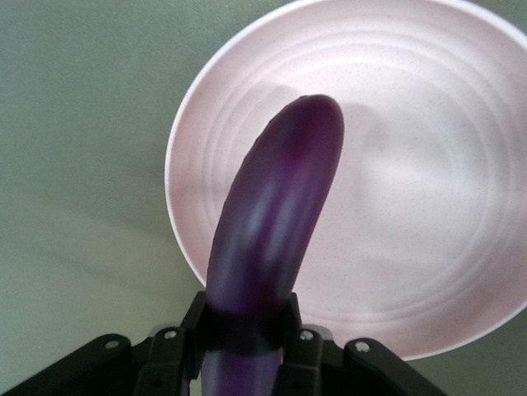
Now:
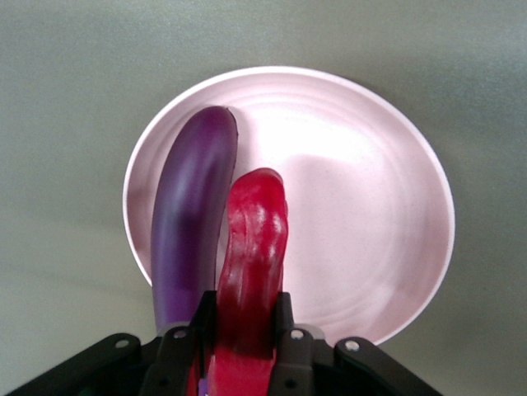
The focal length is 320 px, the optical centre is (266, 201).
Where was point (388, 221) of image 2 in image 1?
[481, 208]
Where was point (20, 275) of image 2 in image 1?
[34, 229]
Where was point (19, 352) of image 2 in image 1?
[23, 313]
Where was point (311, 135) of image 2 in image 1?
[407, 92]
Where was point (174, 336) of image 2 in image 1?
on the gripper
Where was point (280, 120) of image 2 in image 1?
[372, 69]
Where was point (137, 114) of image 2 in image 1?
[196, 49]
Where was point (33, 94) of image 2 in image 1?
[76, 15]
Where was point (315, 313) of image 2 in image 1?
[368, 308]
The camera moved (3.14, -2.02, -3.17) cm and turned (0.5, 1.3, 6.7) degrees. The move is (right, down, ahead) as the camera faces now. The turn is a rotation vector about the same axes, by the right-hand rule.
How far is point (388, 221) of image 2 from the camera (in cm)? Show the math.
Same point in image 1: (481, 208)
Lens distortion: small
With the camera's turn undone = (481, 208) rotated by (-0.5, -1.3, -6.7) degrees = (470, 186)
Parallax in x = 470 − 388 = 82 px
Pixels from centre = 470 − 266 = 204 px
Depth = (focal length × move right − pixels from centre × move ahead) ÷ parallax = (320 × 3.14 − 204 × (-3.17)) ÷ 82 = (1004.8 − (-646.68)) ÷ 82 = 1651.48 ÷ 82 = 20.1 cm
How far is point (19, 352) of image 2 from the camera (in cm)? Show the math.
Same point in image 1: (23, 313)
Lens distortion: small
With the camera's turn undone = (23, 313) rotated by (-0.5, -1.3, -6.7) degrees = (26, 347)
Parallax in x = 26 − 19 = 7 px, too small to triangulate
Depth by eye ≈ 34.0 cm
